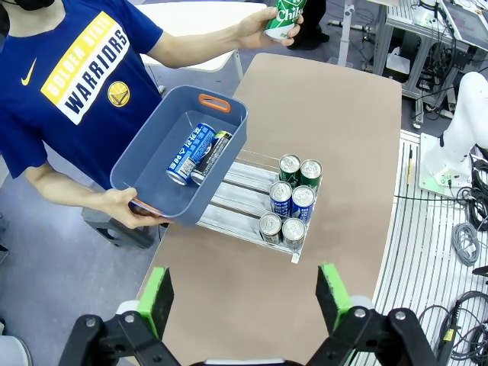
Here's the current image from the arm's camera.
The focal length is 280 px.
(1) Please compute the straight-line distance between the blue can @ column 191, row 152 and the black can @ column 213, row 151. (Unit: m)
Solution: 0.048
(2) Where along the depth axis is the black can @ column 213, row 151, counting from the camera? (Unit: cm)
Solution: 56.5
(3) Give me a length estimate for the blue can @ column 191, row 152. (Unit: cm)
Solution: 13.5
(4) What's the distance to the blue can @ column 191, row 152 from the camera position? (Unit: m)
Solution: 0.549
